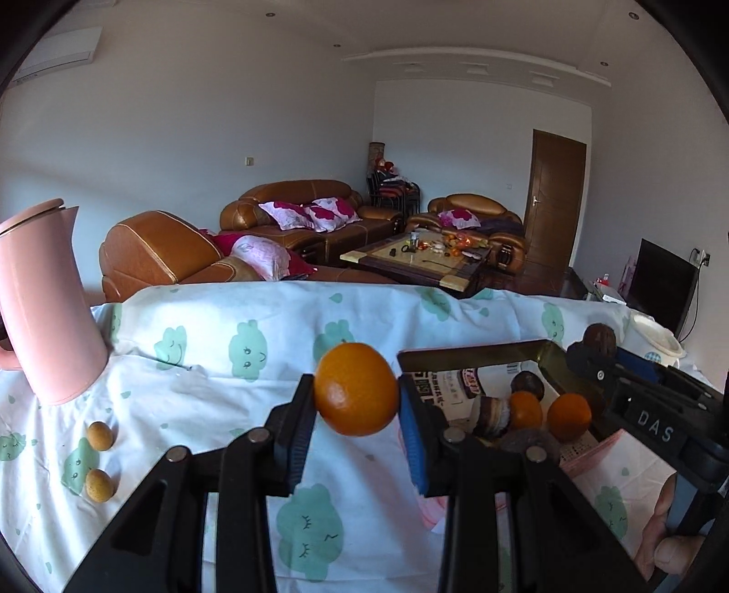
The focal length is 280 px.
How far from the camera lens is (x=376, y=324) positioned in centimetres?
28.8

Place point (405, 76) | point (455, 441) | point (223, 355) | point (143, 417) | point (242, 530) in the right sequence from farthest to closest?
point (405, 76)
point (223, 355)
point (143, 417)
point (455, 441)
point (242, 530)

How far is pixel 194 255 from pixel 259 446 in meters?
1.12

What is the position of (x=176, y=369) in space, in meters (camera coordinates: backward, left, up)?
(-0.242, 0.188, -0.060)

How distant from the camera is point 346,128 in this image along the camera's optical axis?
11.174 feet

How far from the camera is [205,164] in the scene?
196.5 cm

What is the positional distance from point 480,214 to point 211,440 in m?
3.95

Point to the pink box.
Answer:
[469,354]

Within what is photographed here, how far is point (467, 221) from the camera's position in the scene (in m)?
3.15

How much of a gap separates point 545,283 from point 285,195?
323.8 cm

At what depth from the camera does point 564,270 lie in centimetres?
346.7

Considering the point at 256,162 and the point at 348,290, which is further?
the point at 256,162

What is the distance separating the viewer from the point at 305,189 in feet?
9.28

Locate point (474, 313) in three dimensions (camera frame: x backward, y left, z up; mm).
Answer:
(-295, -134, -2)

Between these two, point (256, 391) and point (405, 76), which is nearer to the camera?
point (256, 391)

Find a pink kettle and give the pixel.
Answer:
[43, 301]

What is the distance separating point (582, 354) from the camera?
0.427ft

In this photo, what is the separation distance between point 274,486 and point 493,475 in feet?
0.20

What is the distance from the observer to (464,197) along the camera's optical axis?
3499 mm
